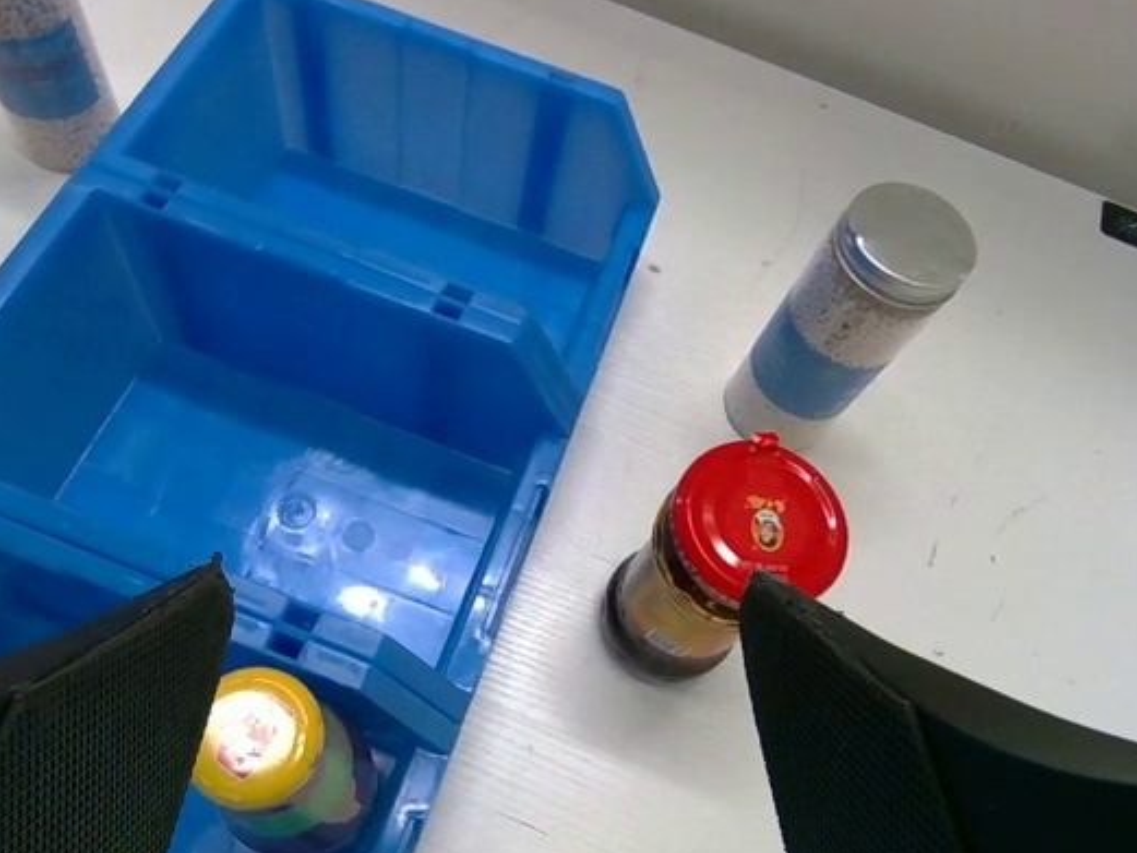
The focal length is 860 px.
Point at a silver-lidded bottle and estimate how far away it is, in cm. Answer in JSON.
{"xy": [898, 254], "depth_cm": 35.0}
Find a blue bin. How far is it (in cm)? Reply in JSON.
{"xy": [295, 334], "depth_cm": 40.4}
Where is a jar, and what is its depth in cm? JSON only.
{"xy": [751, 509], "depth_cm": 30.8}
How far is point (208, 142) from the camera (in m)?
0.431
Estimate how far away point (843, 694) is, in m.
0.103
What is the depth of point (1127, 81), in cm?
55.4
